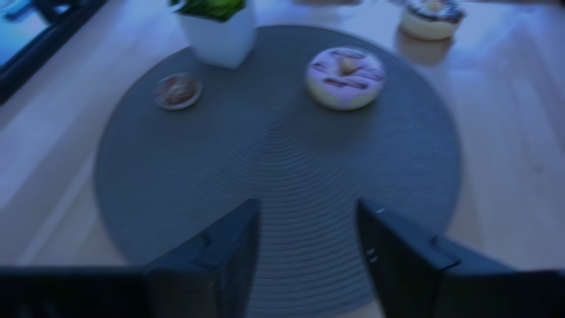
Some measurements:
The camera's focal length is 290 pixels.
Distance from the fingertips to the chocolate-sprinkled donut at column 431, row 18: 0.391 m.
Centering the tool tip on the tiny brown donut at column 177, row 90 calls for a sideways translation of 0.131 m left.
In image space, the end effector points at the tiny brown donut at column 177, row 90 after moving up.
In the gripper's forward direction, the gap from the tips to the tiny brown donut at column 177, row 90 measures 0.230 m.
